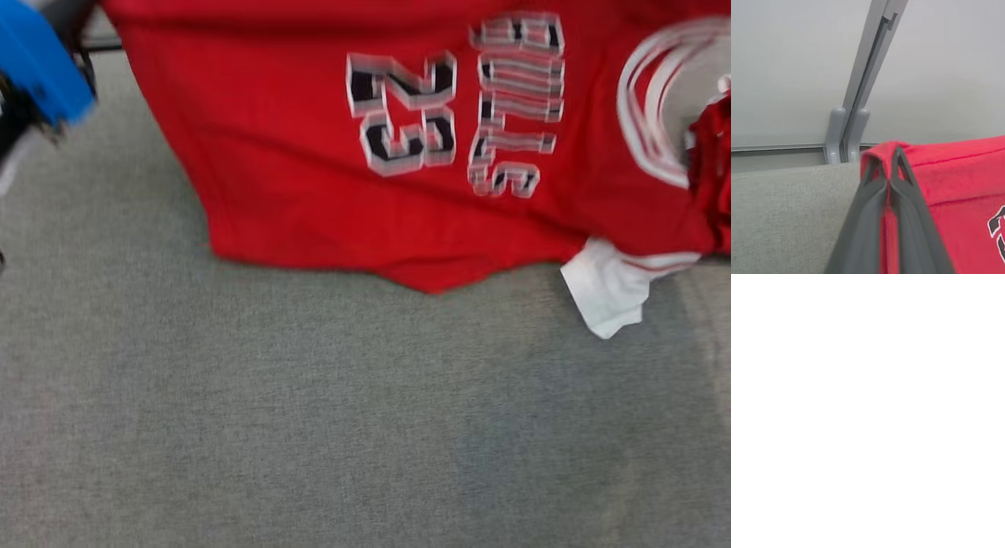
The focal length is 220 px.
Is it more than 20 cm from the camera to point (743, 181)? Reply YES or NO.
YES.
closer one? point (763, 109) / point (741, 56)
point (741, 56)
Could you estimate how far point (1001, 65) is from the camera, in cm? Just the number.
56.8
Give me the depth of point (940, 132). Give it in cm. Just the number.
77.8
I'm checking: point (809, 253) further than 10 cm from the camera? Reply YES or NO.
YES.
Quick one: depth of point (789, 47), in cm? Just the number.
45.6
